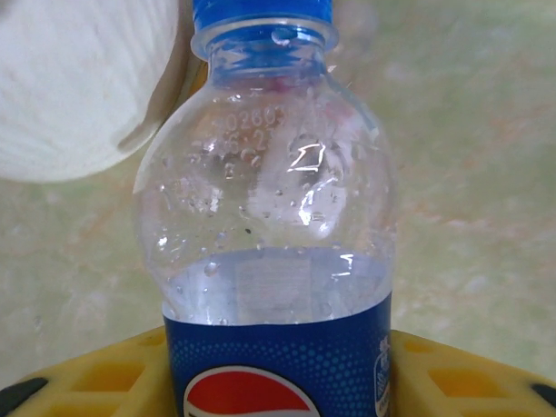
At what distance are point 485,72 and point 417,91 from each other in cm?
7.4

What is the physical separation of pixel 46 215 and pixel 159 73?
0.153 m

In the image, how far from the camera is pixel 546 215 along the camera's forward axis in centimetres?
32.6

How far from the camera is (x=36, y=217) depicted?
28.2 cm

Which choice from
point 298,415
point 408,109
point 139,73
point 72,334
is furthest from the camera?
point 408,109

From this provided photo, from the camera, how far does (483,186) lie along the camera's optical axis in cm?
32.4

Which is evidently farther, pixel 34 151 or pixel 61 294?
pixel 61 294

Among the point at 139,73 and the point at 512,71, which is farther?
the point at 512,71

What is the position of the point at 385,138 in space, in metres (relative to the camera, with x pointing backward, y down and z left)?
(-0.319, -0.063, -0.097)

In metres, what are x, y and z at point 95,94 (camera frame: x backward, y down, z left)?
(-0.183, -0.058, 0.093)

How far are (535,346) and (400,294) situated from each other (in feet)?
0.436

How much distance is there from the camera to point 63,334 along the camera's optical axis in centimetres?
27.4

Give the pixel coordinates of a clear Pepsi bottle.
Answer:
(273,266)

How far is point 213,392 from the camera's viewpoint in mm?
64

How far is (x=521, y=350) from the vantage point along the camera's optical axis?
307 millimetres

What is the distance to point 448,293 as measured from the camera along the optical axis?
30.8 centimetres

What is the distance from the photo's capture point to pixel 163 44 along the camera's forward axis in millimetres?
213

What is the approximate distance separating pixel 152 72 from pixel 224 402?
20.2cm

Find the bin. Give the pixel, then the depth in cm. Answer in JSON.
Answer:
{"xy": [64, 84], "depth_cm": 16.0}
